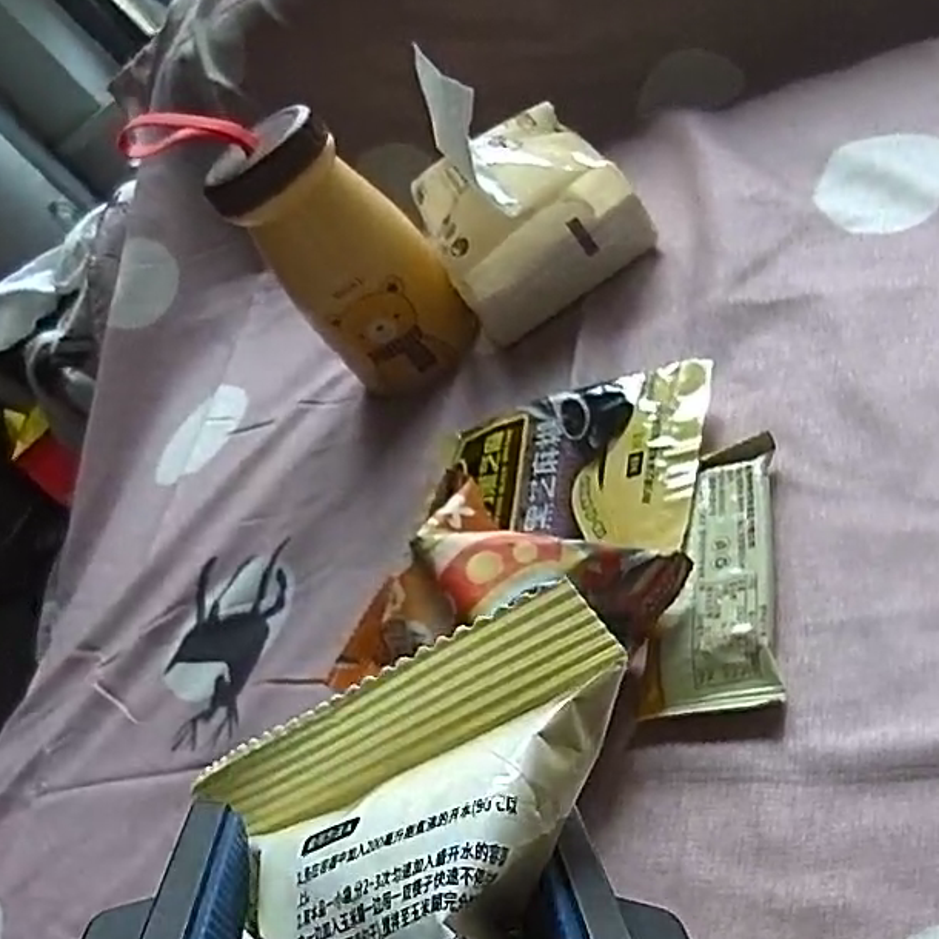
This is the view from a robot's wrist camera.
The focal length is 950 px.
Would an on-camera flash light the packet seen at <713, 651> less strongly than the yellow bottle seen at <337, 242>?
no

An arm moving in from the image's left side grabs the first object it reaches horizontally. Which is it, the packet seen at <713, 651> or the yellow bottle seen at <337, 242>?
the yellow bottle

If the yellow bottle seen at <337, 242> got shoved toward the packet seen at <713, 651>, would it move to the right from the camera's view?
yes

Towing the packet seen at <713, 651> and the yellow bottle seen at <337, 242> away from the lens together, is the yellow bottle seen at <337, 242> the trailing one?
no

